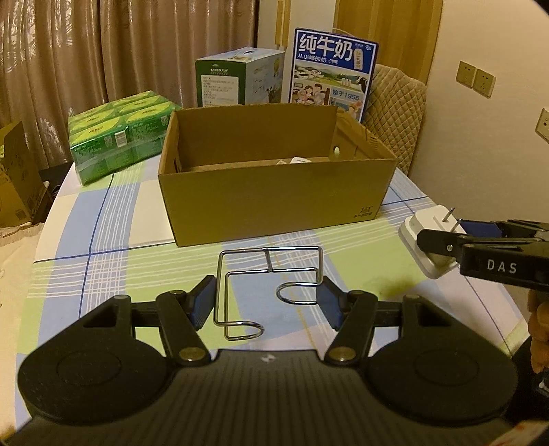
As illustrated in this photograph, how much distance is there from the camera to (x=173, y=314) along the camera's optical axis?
0.081 m

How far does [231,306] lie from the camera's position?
11.80 inches

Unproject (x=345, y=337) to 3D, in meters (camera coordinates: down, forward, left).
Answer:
(0.035, 0.068, -0.023)

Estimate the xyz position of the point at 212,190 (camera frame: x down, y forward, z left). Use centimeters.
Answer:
(-3.4, 30.3, 6.6)

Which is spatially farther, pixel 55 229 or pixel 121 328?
pixel 55 229

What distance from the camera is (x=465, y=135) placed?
0.720 m

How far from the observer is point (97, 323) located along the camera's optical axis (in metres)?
0.070

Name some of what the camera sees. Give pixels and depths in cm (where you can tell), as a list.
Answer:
- open brown cardboard box [275,192]: 32.7 cm
- green-white carton [237,79]: 47.4 cm
- adapter [424,219]: 19.6 cm
- bent wire holder [271,268]
- blue milk carton [329,72]: 59.7 cm

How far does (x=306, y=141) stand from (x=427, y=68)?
76.2 centimetres

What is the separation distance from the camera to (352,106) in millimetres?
638

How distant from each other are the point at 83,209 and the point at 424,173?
3.931ft

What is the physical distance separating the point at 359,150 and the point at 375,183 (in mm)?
104

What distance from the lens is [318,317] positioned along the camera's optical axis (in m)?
0.294

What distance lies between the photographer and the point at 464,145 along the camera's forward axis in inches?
28.98

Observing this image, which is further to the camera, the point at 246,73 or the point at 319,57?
the point at 319,57

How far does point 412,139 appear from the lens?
0.883 meters

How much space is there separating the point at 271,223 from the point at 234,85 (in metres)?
0.318

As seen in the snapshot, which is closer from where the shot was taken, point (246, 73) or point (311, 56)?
point (246, 73)
